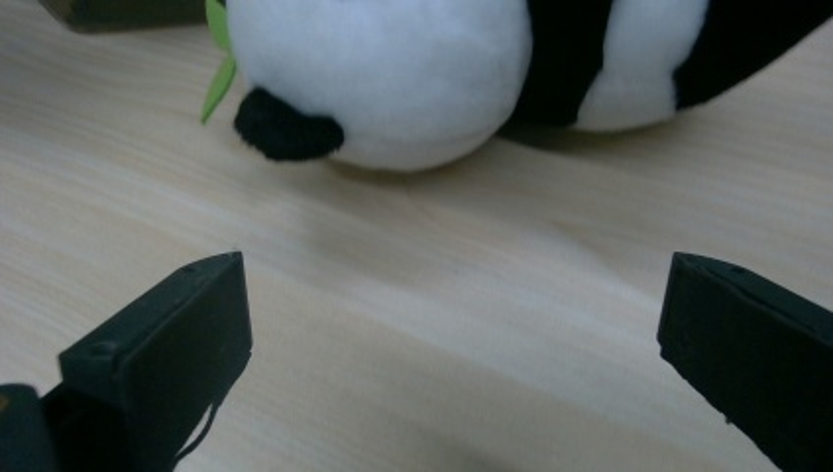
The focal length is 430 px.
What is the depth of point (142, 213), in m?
0.188
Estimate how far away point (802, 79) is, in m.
0.222
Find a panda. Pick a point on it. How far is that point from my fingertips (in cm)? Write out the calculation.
Where the fingertips would meet: pixel (449, 260), depth ≈ 11.2 cm
Panda: pixel (389, 83), depth ≈ 13.4 cm
Ahead = object depth - fingertip depth = 13.4 - 11.2 = 2.2 cm
Right of the fingertips ≈ -1.7 cm
Down from the fingertips ≈ -5.4 cm
Straight-line distance = √(ahead² + right² + down²) = √(2.2² + (-1.7)² + (-5.4)²) = 6.1 cm
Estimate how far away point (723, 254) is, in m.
0.170
